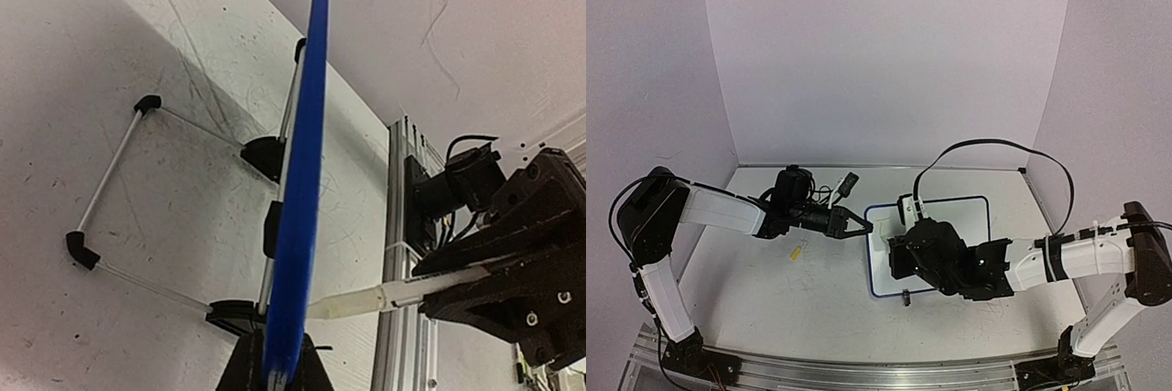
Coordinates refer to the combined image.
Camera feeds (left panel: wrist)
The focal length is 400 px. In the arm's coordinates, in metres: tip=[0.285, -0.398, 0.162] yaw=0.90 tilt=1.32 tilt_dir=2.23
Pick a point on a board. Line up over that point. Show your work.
Board: pixel (305, 142)
Spot straight below the gripper: (89, 385)
Error right in the picture ≈ -0.031 m (as if seen from straight overhead; perspective puts the point's pixel right of the landing spot)
Error up in the picture ≈ 0.024 m
Picture right, in the arm's axes = (cos(yaw), sin(yaw)) = (cos(0.90), sin(0.90)) = (0.622, 0.783)
Picture up, in the arm's axes = (-sin(yaw), cos(yaw)) = (-0.783, 0.622)
Move = error right × picture right + error up × picture up = -0.031 × (0.622, 0.783) + 0.024 × (-0.783, 0.622) = (-0.038, -0.009) m
Goal = tip + move = (0.285, -0.398) + (-0.038, -0.009) = (0.247, -0.407) m
Distance to move = √((-0.038)² + (-0.009)²) = 0.039 m
Already lined up (within 0.02 m)? 0.039 ≥ 0.02, so no
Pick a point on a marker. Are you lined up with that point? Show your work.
Marker: pixel (380, 301)
Spot straight below the gripper: (89, 385)
Error right in the picture ≈ 0.038 m
Error up in the picture ≈ 0.020 m
Picture right, in the arm's axes = (cos(yaw), sin(yaw)) = (cos(0.90), sin(0.90)) = (0.622, 0.783)
Picture up, in the arm's axes = (-sin(yaw), cos(yaw)) = (-0.783, 0.622)
Move = error right × picture right + error up × picture up = 0.038 × (0.622, 0.783) + 0.020 × (-0.783, 0.622) = (0.008, 0.042) m
Goal = tip + move = (0.285, -0.398) + (0.008, 0.042) = (0.293, -0.356) m
Distance to move = √(0.008² + 0.042²) = 0.043 m
Lined up (within 0.02 m)? 0.043 ≥ 0.02, so no
